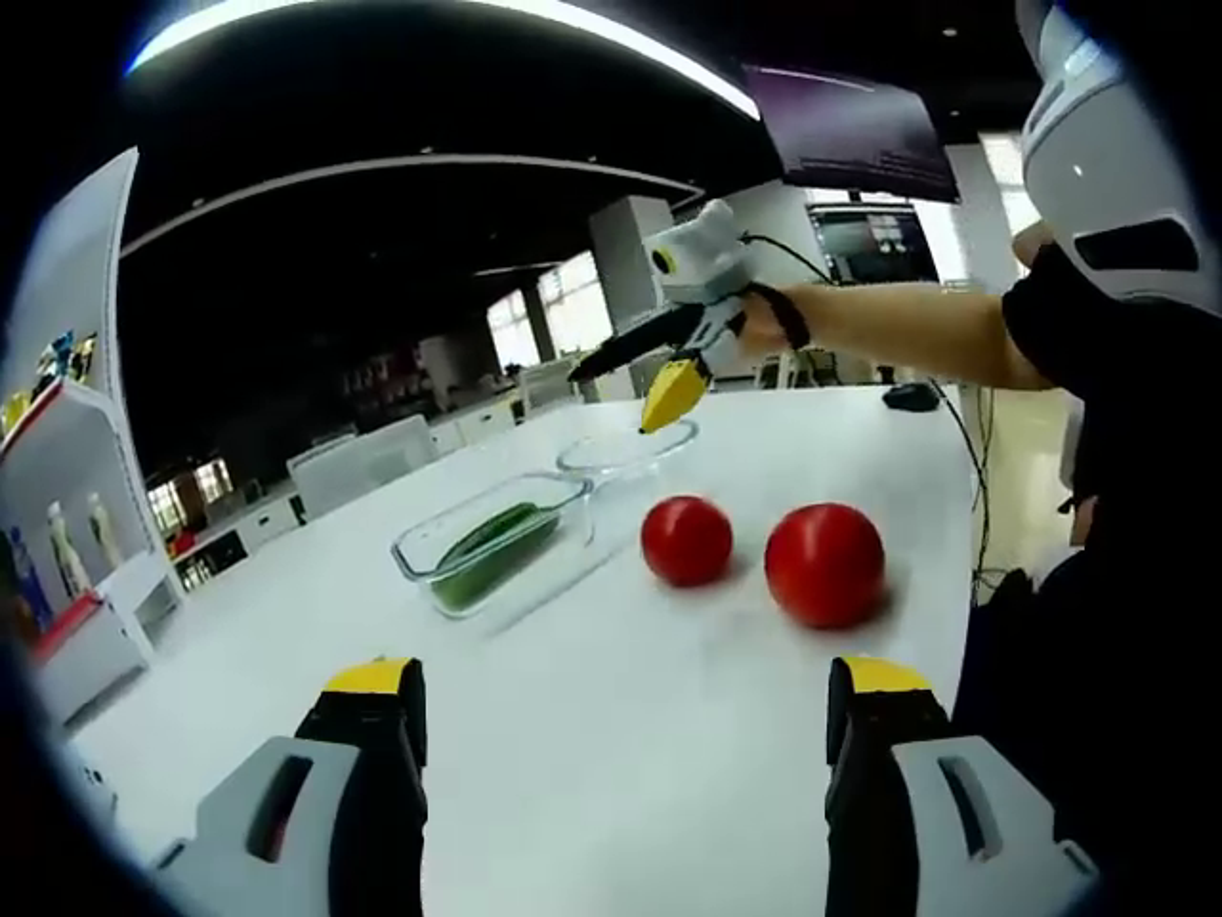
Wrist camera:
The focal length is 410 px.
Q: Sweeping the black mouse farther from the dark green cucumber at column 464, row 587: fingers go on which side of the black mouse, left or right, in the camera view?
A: Left
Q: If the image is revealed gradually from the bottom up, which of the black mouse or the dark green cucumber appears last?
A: The black mouse
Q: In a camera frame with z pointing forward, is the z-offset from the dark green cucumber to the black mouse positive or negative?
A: Positive
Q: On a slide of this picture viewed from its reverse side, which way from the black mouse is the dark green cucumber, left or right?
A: Right
